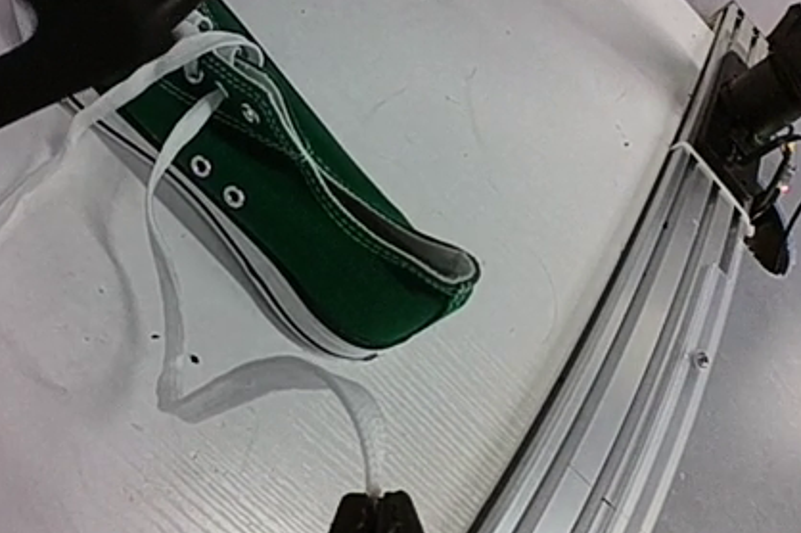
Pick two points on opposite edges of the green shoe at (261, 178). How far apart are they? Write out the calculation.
Actual size ≈ 14.2 cm
Edges: (161, 80), (418, 332)
Size in pixels = sqrt((418 - 161)^2 + (332 - 80)^2) = 360 px
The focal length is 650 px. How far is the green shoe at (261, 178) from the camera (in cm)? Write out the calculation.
Distance = focal length * actual size / size in pixels = 650 * 14.2 / 360 = 25.6 cm
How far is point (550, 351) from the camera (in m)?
0.332
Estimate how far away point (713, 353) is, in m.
0.378
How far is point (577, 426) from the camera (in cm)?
30.5
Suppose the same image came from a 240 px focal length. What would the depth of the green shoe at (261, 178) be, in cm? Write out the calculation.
Distance = focal length * actual size / size in pixels = 240 * 14.2 / 360 = 9.5 cm
